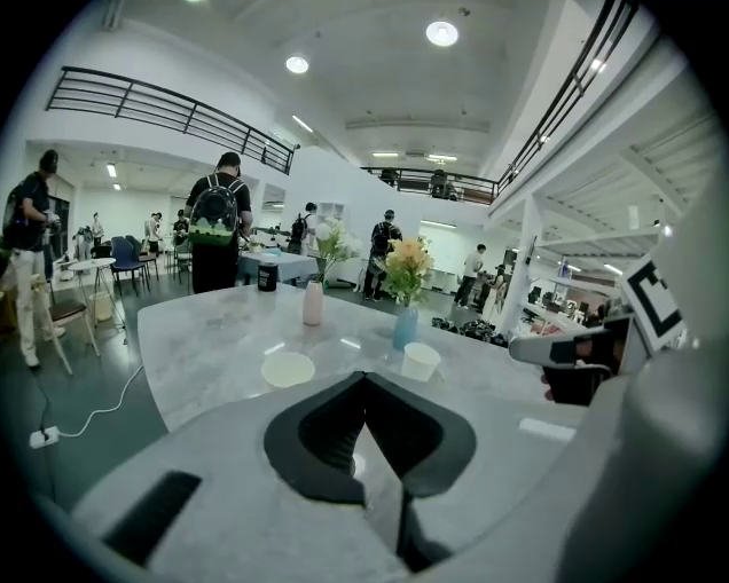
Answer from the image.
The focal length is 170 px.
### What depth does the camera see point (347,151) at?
5.44 m

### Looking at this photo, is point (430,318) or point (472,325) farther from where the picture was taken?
Point (430,318)

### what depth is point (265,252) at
1.70 m

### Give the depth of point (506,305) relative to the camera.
2.29 m

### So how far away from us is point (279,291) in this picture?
0.73 m

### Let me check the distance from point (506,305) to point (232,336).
3.21 m

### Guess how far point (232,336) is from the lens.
0.35 m

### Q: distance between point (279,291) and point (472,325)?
2.81 m

